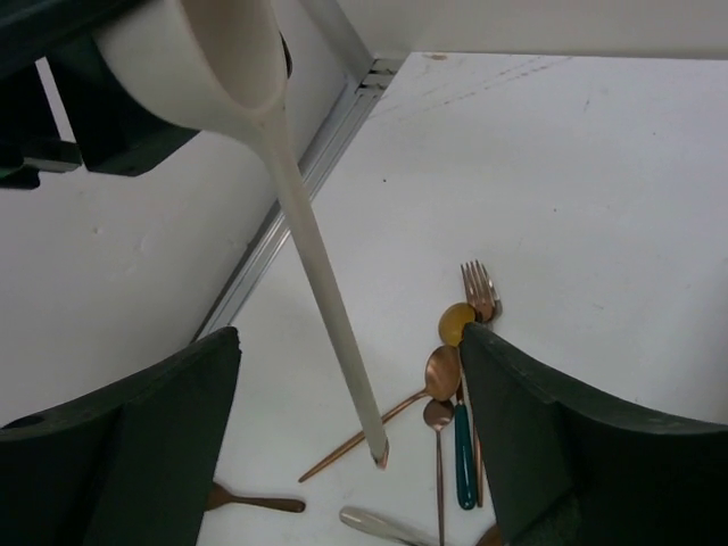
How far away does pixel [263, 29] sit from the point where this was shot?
10.9 centimeters
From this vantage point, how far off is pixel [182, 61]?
8.6 centimeters
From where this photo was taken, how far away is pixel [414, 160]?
56.8 centimeters
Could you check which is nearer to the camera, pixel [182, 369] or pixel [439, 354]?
Pixel [182, 369]
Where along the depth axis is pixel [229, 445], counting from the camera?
52.5 centimeters
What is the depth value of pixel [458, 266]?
47.0 centimeters
